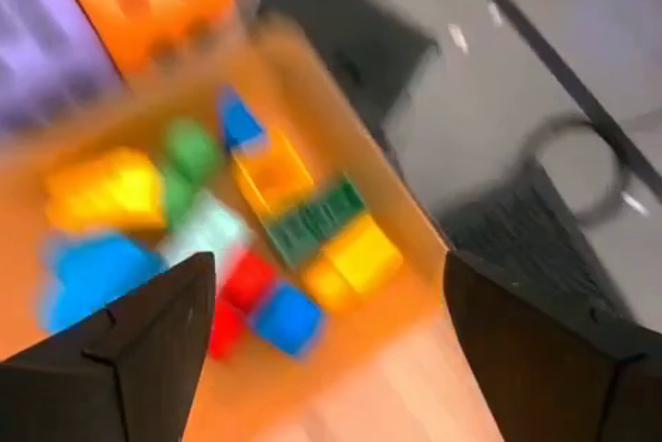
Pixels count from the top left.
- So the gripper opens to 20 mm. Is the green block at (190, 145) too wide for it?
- Yes.
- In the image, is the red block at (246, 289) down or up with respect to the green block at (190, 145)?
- Down.
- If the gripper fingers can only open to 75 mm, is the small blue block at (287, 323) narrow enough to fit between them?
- Yes.
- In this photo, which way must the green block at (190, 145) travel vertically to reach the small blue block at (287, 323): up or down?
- Down.
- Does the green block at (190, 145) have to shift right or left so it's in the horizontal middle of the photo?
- Right.
